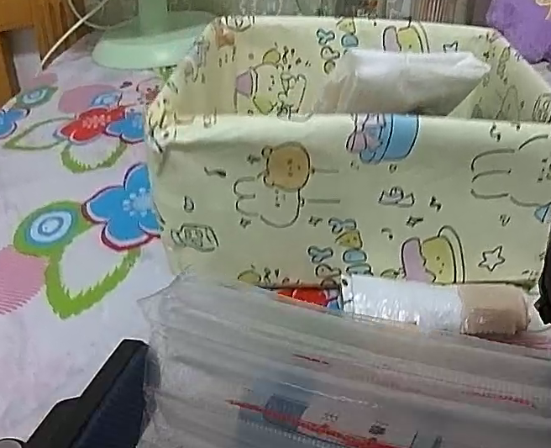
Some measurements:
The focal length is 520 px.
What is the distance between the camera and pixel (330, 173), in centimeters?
~21.4 cm
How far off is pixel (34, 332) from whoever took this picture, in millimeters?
~248 mm
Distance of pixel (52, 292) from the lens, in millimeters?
~272 mm
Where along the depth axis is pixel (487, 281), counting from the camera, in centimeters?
~25.0 cm
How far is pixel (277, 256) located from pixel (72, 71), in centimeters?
~42.5 cm
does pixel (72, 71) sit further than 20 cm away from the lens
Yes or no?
Yes
